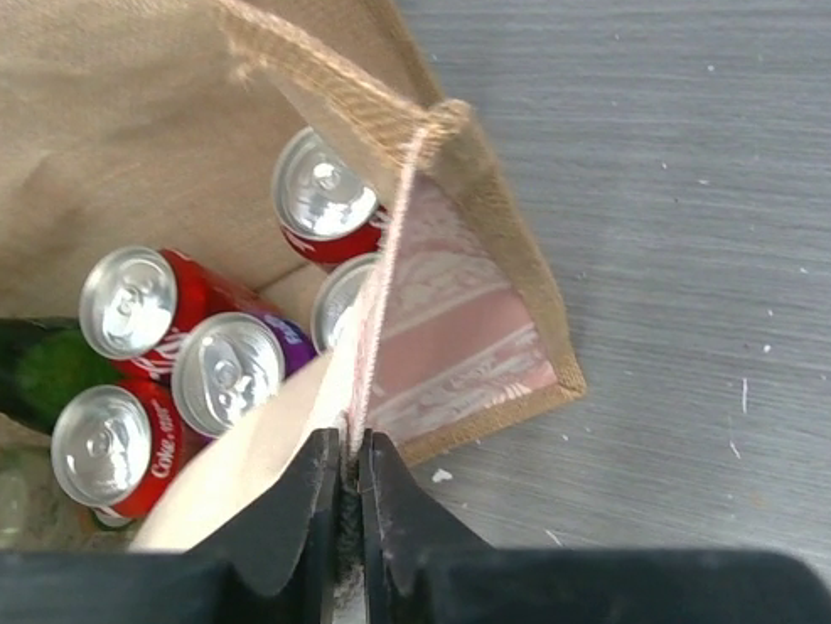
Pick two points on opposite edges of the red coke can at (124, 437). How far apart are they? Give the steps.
Physical size: about 6.2 cm
Edges: (75, 499), (165, 388)
Apparent size = sqrt((165 - 75)^2 + (499 - 388)^2) = 143 px
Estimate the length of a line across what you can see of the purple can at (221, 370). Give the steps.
Physical size: about 6.0 cm
Edges: (176, 404), (289, 320)
Apparent size = sqrt((289 - 176)^2 + (404 - 320)^2) = 141 px
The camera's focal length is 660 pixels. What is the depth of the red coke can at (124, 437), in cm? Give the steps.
Depth = focal length * physical size / apparent size = 660 * 6.2 / 143 = 28.6 cm
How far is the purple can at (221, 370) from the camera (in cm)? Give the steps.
Depth = focal length * physical size / apparent size = 660 * 6.0 / 141 = 28.1 cm
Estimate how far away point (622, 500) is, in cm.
32.2
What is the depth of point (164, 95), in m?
0.272
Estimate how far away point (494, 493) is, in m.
0.344
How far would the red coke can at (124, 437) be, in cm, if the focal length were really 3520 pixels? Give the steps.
Depth = focal length * physical size / apparent size = 3520 * 6.2 / 143 = 152.6 cm
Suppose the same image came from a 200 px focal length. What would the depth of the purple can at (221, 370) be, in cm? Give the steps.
Depth = focal length * physical size / apparent size = 200 * 6.0 / 141 = 8.5 cm
